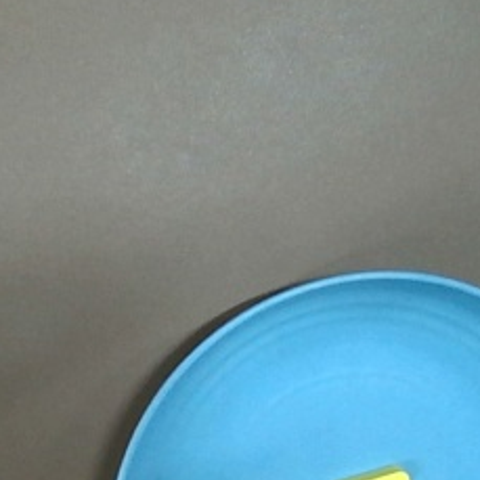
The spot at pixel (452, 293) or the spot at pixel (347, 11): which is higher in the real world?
spot at pixel (452, 293)
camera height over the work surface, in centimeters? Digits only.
30.5
